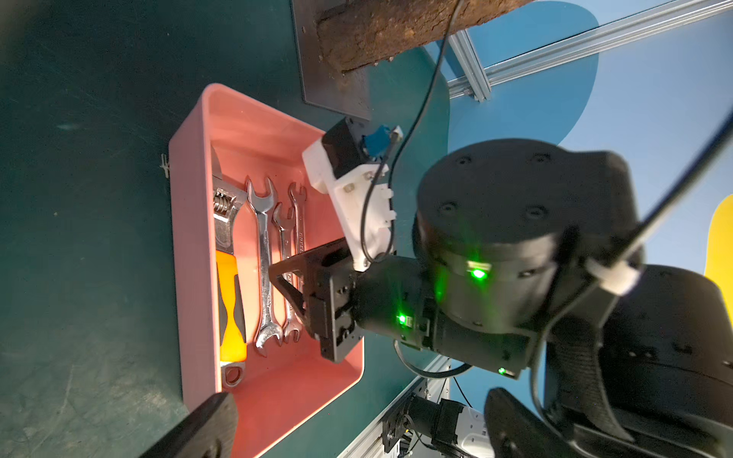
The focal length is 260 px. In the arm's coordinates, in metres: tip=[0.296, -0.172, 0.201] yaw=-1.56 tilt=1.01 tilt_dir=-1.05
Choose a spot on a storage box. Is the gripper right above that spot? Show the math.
Storage box: pixel (291, 382)
Going straight down, the gripper lands at: (205, 313)
Offset right in the image ≈ 0.086 m
Offset up in the image ≈ -0.093 m
Image right, in the arm's axes = (cos(yaw), sin(yaw)) = (cos(-1.56), sin(-1.56)) = (0.011, -1.000)
Image up, in the arm's axes = (-sin(yaw), cos(yaw)) = (1.000, 0.011)
Move = offset right × image right + offset up × image up = 0.086 × (0.011, -1.000) + (-0.093) × (1.000, 0.011) = (-0.092, -0.087) m
New position = tip + move = (0.296, -0.172) + (-0.092, -0.087) = (0.204, -0.259) m
Length of the move = √((-0.092)² + (-0.087)²) = 0.127 m
Lined up (within 0.02 m)? 0.127 ≥ 0.02, so no
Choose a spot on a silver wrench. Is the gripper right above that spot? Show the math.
Silver wrench: pixel (263, 204)
Going straight down, the gripper lands at: (205, 313)
Offset right in the image ≈ 0.077 m
Offset up in the image ≈ 0.074 m
Image right, in the arm's axes = (cos(yaw), sin(yaw)) = (cos(-1.56), sin(-1.56)) = (0.011, -1.000)
Image up, in the arm's axes = (-sin(yaw), cos(yaw)) = (1.000, 0.011)
Move = offset right × image right + offset up × image up = 0.077 × (0.011, -1.000) + 0.074 × (1.000, 0.011) = (0.075, -0.076) m
New position = tip + move = (0.296, -0.172) + (0.075, -0.076) = (0.371, -0.248) m
Length of the move = √(0.075² + (-0.076)²) = 0.107 m
Lined up (within 0.02 m)? 0.107 ≥ 0.02, so no
